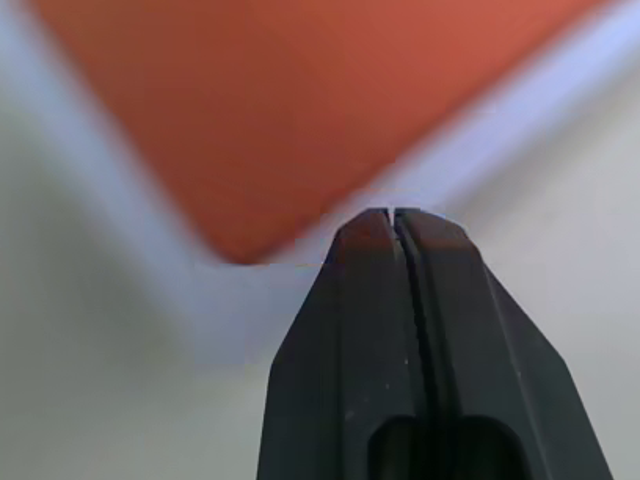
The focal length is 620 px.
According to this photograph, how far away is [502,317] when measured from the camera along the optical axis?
70mm

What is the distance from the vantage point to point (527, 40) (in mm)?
116

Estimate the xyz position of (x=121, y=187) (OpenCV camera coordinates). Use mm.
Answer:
(-32, -9, 101)

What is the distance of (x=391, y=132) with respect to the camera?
10.8 centimetres

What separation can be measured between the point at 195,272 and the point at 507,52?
0.071 metres

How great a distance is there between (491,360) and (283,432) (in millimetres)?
22

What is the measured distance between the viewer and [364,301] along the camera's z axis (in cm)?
6.9

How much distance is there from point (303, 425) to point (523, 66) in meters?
0.085

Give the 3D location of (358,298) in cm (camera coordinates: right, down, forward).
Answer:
(0.4, 0.6, 7.0)

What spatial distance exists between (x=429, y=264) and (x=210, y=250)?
0.039m

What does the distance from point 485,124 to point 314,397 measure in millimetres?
69

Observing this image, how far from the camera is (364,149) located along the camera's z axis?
0.107 m

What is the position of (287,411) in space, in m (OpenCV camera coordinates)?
(-0.003, 0.017, 0.062)

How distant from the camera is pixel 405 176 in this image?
0.108 meters

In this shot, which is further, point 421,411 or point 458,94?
point 458,94

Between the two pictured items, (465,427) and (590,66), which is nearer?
(465,427)

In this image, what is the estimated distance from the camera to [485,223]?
13.5cm

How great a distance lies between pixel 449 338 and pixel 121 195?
2.38 inches

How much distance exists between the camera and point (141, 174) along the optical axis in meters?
0.100

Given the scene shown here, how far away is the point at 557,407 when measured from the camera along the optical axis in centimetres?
6.2
